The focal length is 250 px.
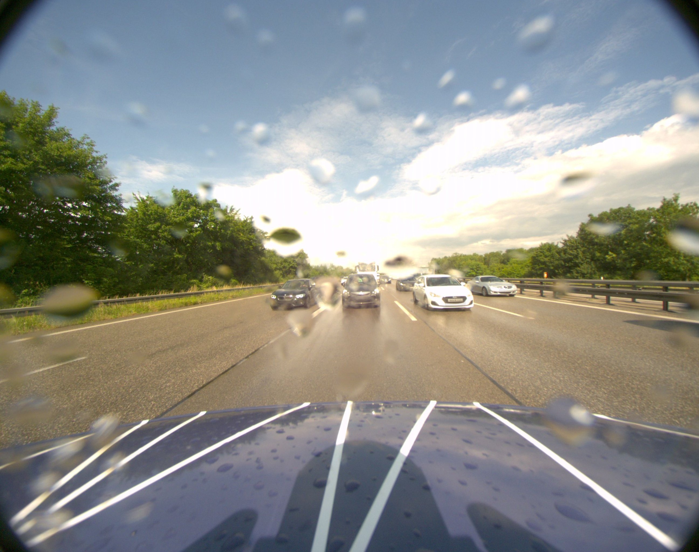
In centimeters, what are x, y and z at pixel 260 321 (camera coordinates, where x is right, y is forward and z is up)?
(-345, 937, -161)

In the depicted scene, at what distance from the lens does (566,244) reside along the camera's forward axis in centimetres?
4229

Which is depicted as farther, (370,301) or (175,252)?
(175,252)

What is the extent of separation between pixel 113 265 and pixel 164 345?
12.7 meters

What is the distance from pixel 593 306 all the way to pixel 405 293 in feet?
36.0

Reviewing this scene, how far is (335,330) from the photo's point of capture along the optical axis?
7.40 m

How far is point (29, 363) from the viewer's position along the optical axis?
517 centimetres

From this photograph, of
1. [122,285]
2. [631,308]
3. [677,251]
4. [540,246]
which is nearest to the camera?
[631,308]

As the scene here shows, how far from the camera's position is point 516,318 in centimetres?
841

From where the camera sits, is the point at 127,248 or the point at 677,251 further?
the point at 677,251

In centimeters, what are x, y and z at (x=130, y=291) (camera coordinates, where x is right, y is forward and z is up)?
(-1306, 1455, -78)

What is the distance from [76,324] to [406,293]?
61.6 ft

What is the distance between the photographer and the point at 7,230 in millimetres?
10692

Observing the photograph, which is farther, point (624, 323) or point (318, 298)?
point (318, 298)

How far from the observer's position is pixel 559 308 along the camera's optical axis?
10.4m

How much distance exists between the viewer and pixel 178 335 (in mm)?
7366

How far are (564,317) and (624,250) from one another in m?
40.6

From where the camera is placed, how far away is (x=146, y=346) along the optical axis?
20.3ft

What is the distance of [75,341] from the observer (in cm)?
698

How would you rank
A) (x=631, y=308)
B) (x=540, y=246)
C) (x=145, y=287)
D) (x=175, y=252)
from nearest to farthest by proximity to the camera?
(x=631, y=308), (x=145, y=287), (x=175, y=252), (x=540, y=246)

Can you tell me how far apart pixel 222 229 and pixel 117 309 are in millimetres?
12200

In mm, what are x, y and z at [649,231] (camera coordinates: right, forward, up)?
(40071, 32935, 6337)

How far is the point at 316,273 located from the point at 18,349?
60166 mm
